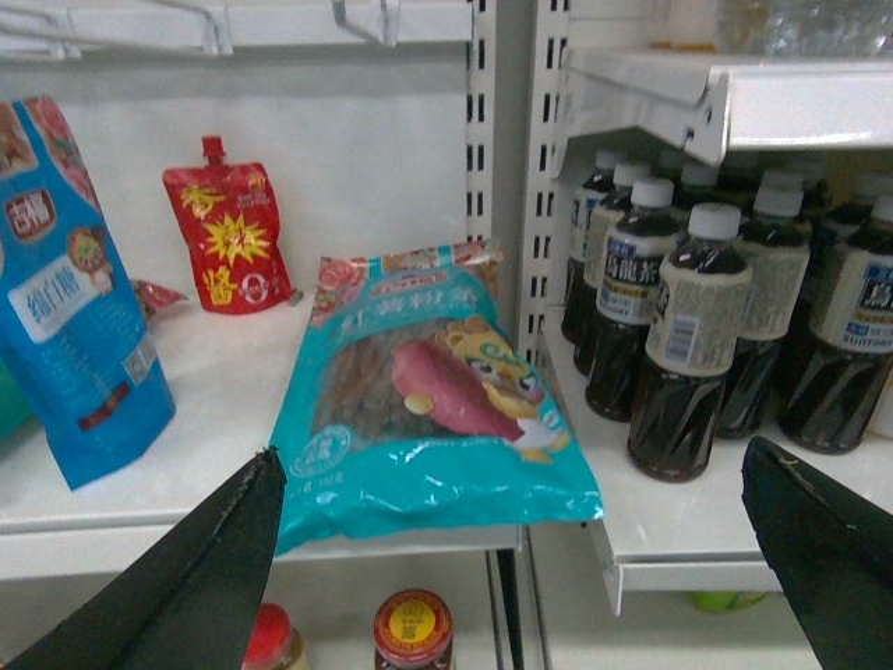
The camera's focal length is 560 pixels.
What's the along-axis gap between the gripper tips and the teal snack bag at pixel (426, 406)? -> ~22.0 cm
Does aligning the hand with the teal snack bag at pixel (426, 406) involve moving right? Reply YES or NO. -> NO
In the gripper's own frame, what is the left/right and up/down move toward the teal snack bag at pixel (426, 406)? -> left 2.8 cm, down 15.0 cm
